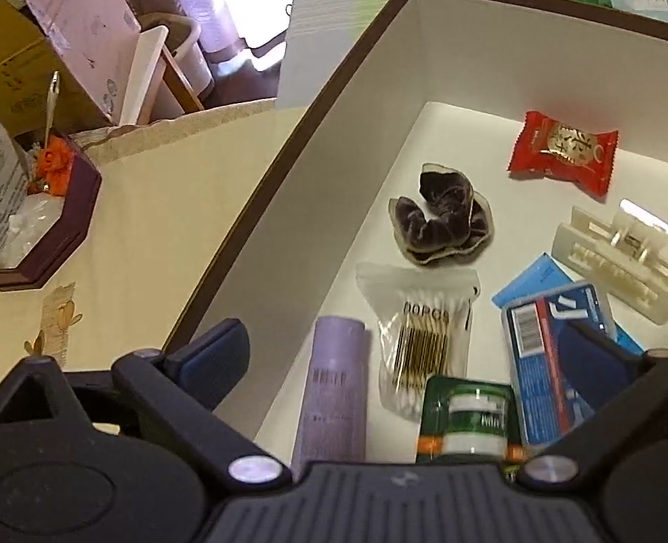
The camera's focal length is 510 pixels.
Quick one: how much further out is point (190,102) than point (467,89)? Use centimeters.
100.9 cm
At what distance from the camera does point (253,328) appear? Use centimeters.
25.5 cm
What distance separates point (314,22) from the camera? Use centimeters.
45.4 cm
Next, the distance between point (580,459) and point (253,328). Use centimeters.
20.7 cm
Which of these is closer to the viewer: point (482,171) or point (580,459)?
Point (580,459)
How far does point (486,287) lie from the point of view of this shot? Use centimeters.
30.2 cm
Report the point-to-point distance between point (190,102) and point (486,287). Use centimeters.
126.5 cm
